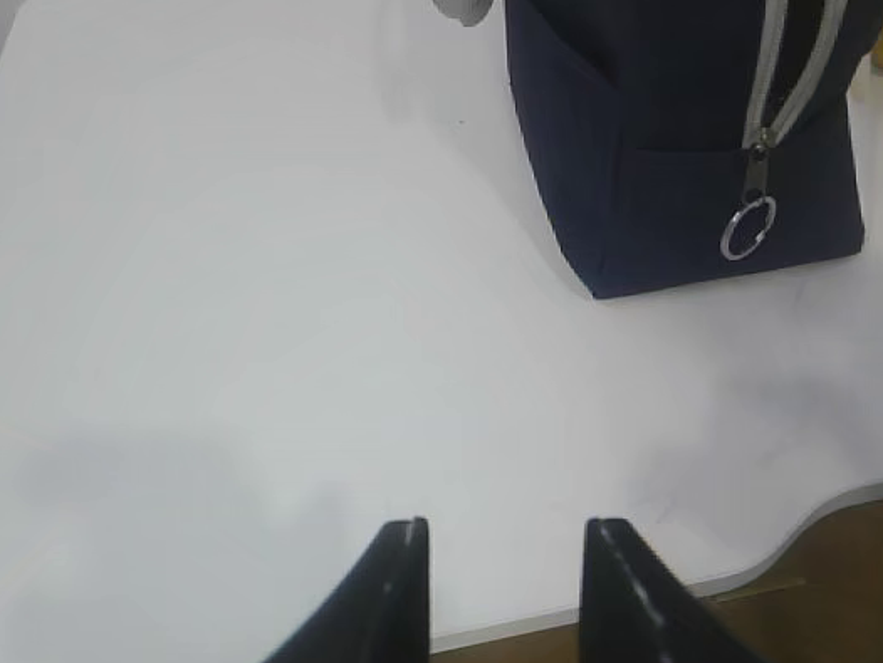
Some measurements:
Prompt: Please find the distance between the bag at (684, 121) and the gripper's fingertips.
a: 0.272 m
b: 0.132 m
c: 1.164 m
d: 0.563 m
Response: a: 0.272 m

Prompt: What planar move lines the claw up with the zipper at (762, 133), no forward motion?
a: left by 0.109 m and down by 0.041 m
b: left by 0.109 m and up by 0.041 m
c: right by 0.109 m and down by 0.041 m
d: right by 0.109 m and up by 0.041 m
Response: d: right by 0.109 m and up by 0.041 m

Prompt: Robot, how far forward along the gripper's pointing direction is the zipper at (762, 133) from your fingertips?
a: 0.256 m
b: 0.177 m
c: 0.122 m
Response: a: 0.256 m

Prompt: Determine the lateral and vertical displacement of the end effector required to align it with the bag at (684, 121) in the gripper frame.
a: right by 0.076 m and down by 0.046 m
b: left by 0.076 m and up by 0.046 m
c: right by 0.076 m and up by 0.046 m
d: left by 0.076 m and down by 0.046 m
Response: c: right by 0.076 m and up by 0.046 m

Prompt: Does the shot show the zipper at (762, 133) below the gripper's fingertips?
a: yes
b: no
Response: b: no

